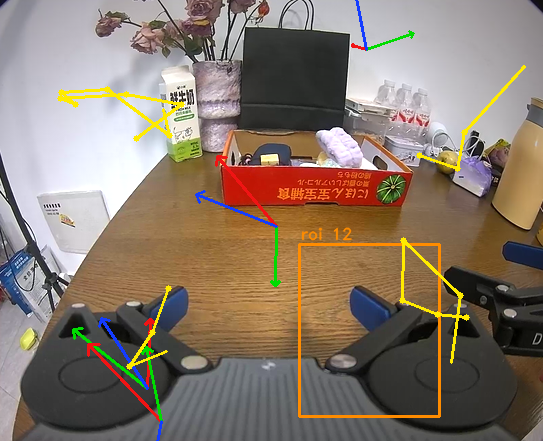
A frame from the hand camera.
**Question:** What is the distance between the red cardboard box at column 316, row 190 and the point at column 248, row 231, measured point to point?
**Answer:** about 12.9 cm

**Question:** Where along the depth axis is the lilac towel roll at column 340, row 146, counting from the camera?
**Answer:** about 43.6 cm

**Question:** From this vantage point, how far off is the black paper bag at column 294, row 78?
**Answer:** about 53.7 cm

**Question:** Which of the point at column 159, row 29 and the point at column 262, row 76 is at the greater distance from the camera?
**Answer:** the point at column 262, row 76

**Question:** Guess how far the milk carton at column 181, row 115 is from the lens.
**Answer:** about 52.9 cm

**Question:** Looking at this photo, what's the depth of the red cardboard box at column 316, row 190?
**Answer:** about 40.0 cm

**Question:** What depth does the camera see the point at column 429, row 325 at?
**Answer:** about 7.7 cm

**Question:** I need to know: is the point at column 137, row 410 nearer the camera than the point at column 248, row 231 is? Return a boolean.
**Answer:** true

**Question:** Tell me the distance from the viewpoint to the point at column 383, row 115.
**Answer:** about 55.7 cm

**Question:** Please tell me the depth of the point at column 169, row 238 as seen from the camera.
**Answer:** about 34.0 cm

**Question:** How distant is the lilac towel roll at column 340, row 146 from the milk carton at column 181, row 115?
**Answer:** about 36.1 cm

